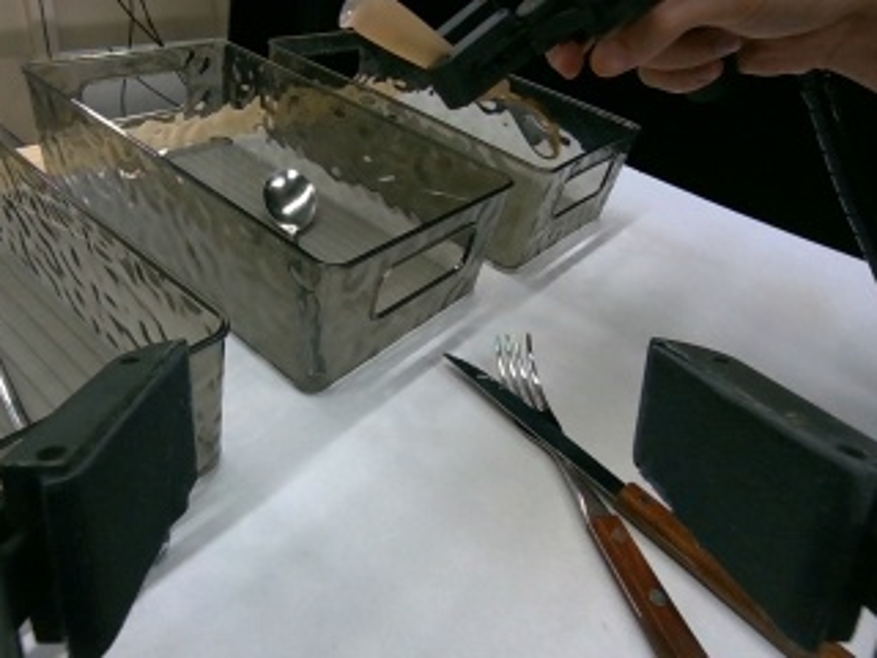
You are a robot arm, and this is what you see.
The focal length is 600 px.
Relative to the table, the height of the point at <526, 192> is 58 millimeters.
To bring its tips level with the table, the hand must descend 135 millimeters.
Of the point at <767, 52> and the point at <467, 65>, the point at <467, 65> is lower.
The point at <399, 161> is 54 millimeters above the table.
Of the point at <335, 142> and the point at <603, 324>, the point at <335, 142> is higher.
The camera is 212 millimeters above the table.
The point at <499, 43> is 155 millimeters above the table.
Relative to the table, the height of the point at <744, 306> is 0 millimeters.
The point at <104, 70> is 67 millimeters above the table.
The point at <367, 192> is 20 millimeters above the table.
